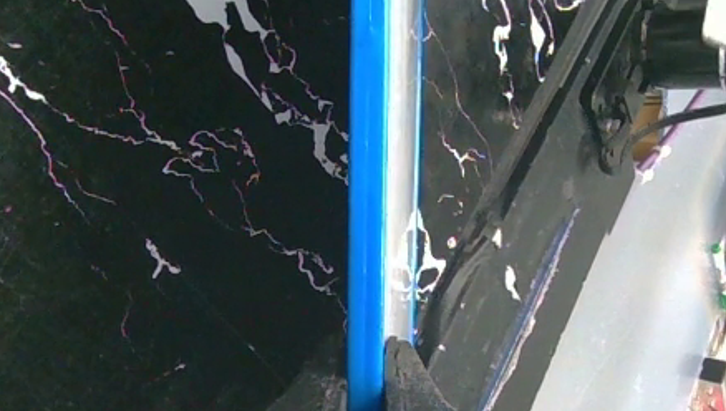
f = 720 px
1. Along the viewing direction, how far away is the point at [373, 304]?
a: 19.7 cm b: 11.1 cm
b
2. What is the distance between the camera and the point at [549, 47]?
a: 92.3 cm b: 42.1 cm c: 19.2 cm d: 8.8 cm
b
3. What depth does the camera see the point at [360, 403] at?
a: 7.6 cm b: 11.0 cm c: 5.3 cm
b
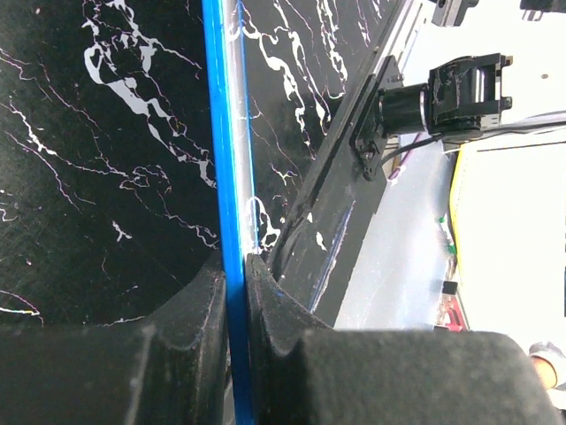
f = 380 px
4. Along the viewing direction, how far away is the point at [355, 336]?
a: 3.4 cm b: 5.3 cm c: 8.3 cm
a
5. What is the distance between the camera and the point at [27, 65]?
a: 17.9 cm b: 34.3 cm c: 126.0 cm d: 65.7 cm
a
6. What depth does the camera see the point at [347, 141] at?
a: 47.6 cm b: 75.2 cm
a
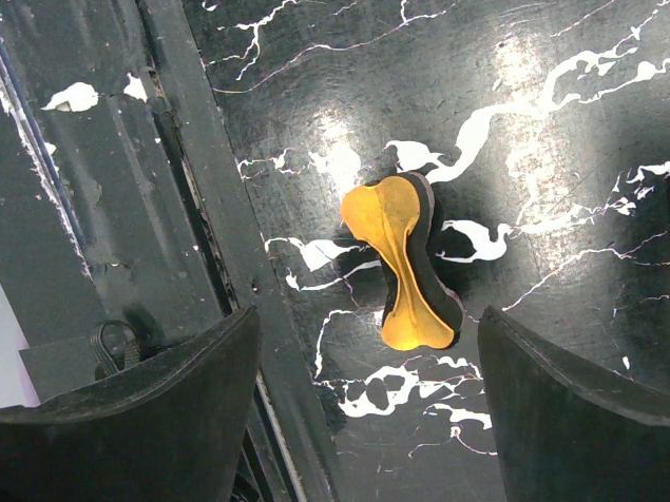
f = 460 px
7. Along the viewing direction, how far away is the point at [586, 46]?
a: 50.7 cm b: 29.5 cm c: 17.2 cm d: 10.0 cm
c
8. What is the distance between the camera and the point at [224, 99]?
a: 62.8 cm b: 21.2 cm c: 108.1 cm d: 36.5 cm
b
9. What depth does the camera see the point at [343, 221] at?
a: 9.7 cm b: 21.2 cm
b
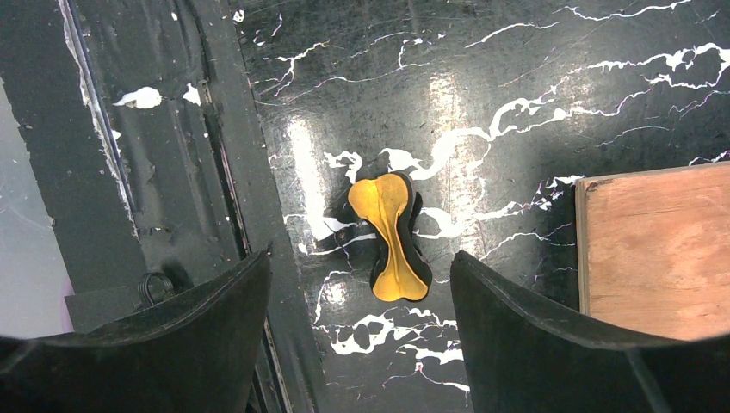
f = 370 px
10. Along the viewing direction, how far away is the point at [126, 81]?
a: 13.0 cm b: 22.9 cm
b
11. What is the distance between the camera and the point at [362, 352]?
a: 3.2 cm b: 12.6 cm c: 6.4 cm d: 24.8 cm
d
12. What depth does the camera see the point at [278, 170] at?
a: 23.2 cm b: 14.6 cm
a
